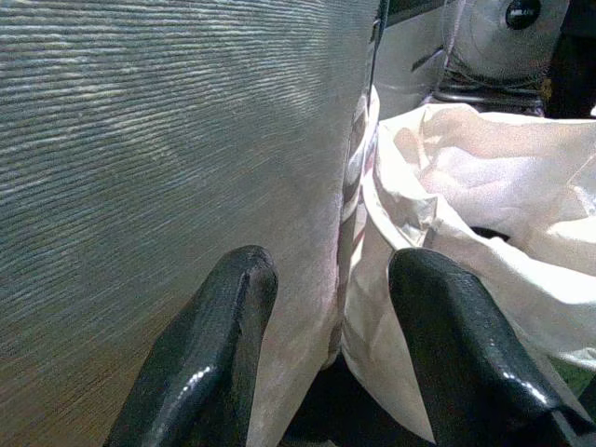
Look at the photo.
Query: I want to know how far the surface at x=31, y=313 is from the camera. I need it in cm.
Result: Approximately 9.1 centimetres
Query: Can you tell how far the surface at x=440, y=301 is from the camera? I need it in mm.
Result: Approximately 75 millimetres
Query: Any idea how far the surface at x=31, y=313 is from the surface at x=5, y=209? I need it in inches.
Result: Approximately 1.1 inches
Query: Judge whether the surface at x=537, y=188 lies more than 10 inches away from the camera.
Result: Yes
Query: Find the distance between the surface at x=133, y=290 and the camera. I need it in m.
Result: Approximately 0.114 metres
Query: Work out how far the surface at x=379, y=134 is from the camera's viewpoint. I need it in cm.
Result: Approximately 48.2 centimetres
